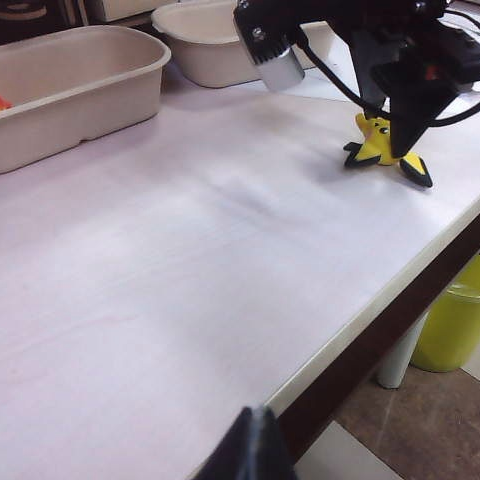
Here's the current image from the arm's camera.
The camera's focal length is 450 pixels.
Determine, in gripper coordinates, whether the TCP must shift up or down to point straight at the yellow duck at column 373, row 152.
Go down.
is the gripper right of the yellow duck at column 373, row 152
no
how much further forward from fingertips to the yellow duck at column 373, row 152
I'd say 26.2 centimetres.
